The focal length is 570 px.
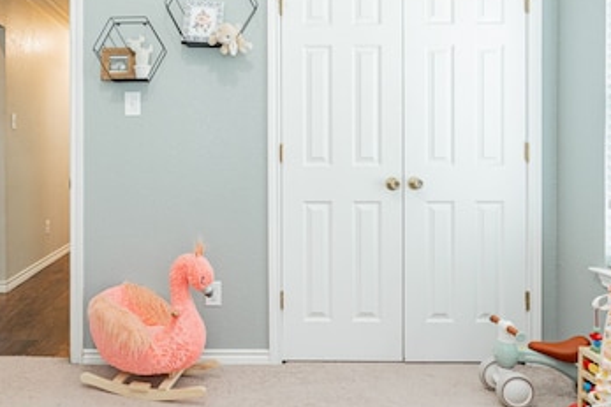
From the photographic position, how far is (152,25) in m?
2.59

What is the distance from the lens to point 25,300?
12.5ft

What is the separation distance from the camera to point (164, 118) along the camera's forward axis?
2656 millimetres

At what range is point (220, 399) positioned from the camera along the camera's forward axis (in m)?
2.43

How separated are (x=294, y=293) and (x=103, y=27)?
1.59m

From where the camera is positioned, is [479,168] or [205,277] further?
[479,168]

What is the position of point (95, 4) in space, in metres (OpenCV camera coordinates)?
(-1.01, -0.96, 2.54)

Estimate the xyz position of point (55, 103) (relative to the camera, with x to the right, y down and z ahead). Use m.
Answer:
(-2.42, -0.97, 5.15)

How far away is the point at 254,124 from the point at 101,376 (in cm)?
137

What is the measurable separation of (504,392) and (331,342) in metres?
0.77

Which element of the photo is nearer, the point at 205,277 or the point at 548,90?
the point at 205,277

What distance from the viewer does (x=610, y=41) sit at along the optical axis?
8.58ft

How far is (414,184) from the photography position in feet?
9.40

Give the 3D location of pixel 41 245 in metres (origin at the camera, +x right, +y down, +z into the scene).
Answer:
(-2.35, 0.38, 4.81)

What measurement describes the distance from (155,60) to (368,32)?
1.04 metres

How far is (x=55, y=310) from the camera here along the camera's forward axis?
11.8 feet

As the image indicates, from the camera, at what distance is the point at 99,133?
261 centimetres

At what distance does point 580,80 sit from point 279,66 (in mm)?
1366

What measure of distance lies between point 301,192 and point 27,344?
5.56 ft

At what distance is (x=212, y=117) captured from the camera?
269 centimetres
